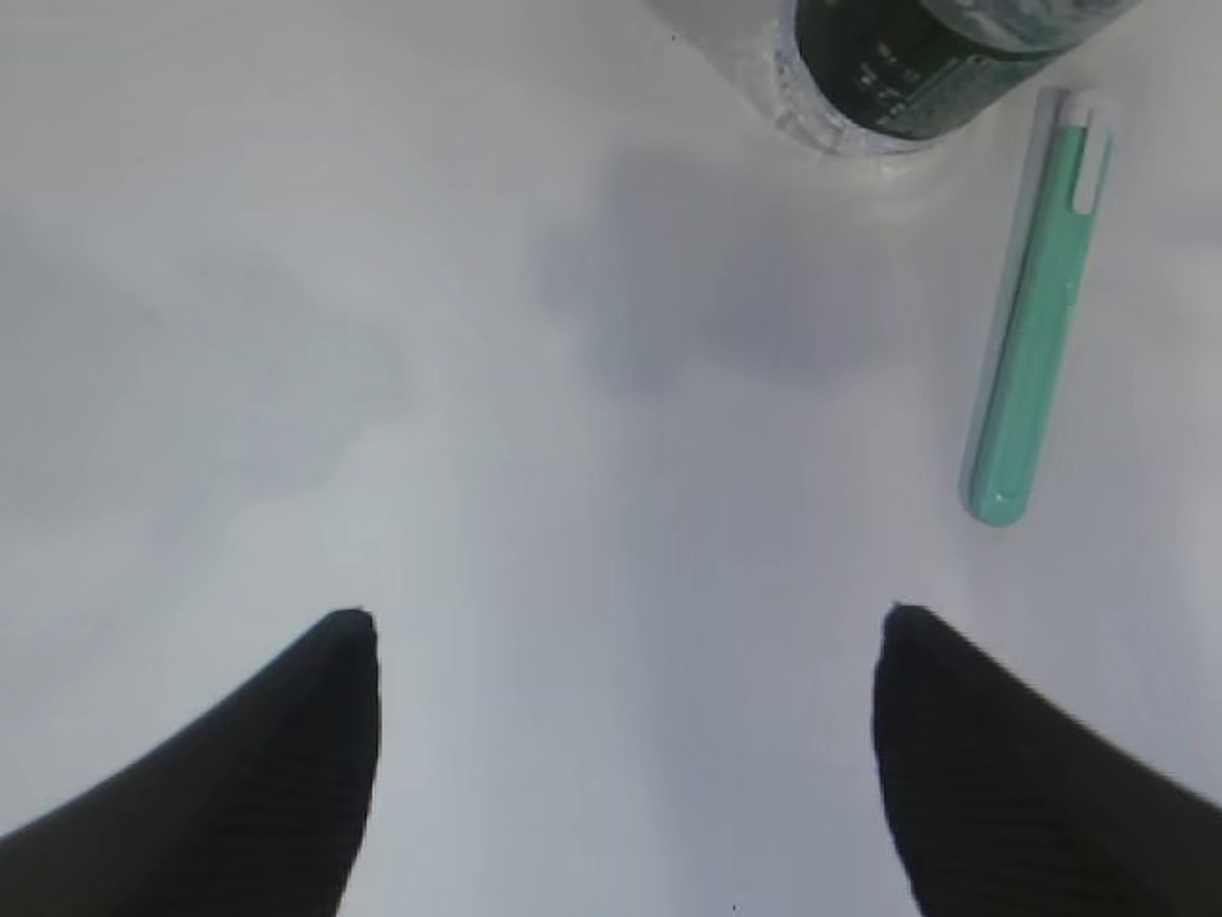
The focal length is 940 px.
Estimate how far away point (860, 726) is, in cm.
27.4
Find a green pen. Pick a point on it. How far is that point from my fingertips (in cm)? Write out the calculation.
Where the fingertips would meet: at (632, 704), depth ≈ 12.0 cm
Green pen: at (1039, 329), depth ≈ 27.0 cm
Forward = object depth - fingertip depth = 27.0 - 12.0 = 15.0 cm
Right of the fingertips ≈ 11.9 cm
Down from the fingertips ≈ -6.3 cm
Straight-line distance = √(forward² + right² + down²) = √(15.0² + 11.9² + (-6.3)²) = 20.2 cm
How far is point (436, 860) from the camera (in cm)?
26.0
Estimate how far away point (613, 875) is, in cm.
26.6
